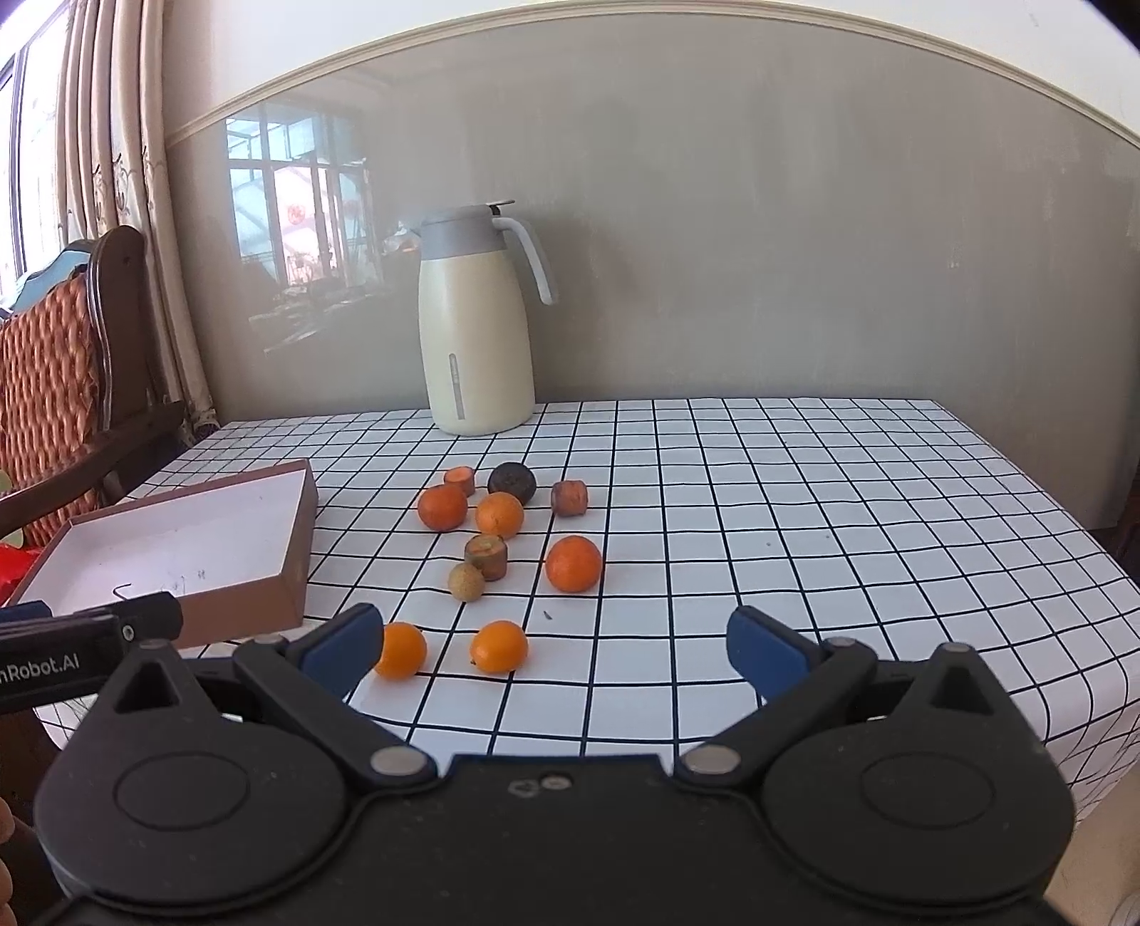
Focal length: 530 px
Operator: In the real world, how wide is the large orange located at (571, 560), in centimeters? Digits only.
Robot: 3.8
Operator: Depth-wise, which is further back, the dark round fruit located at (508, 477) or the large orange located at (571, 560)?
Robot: dark round fruit
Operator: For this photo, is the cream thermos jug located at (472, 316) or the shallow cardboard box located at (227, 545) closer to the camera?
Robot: shallow cardboard box
